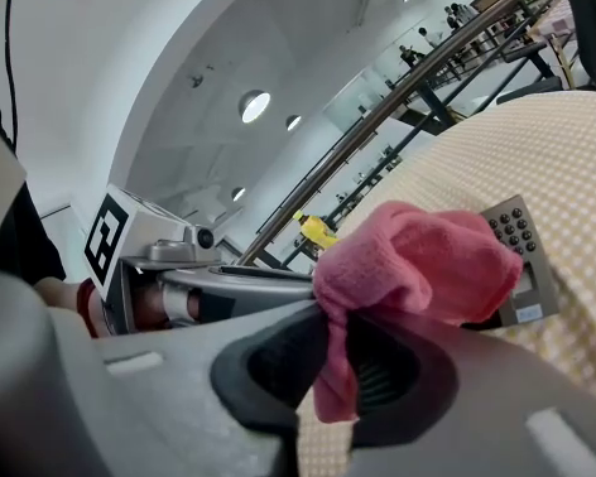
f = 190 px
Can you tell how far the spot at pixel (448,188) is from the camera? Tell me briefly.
Looks like 0.377 metres.

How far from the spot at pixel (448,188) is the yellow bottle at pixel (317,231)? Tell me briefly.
0.435 metres or so.

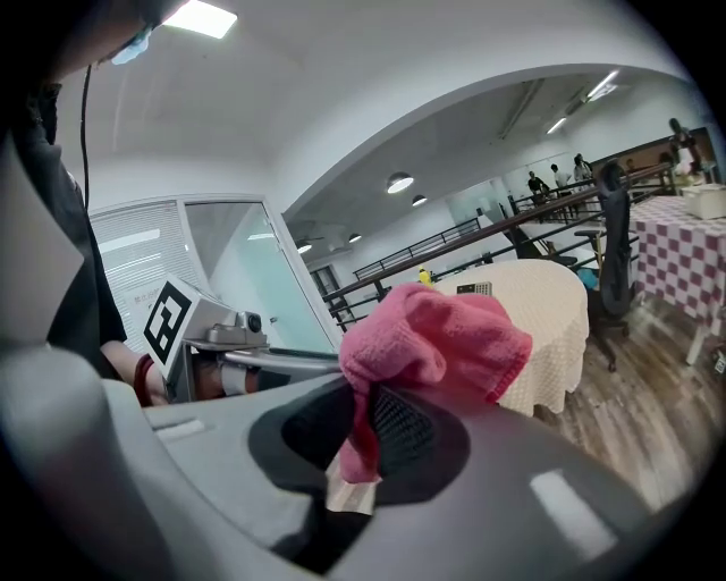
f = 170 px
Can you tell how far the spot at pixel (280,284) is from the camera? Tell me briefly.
Looks like 2.254 metres.

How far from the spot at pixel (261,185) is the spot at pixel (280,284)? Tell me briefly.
1.460 metres or so.

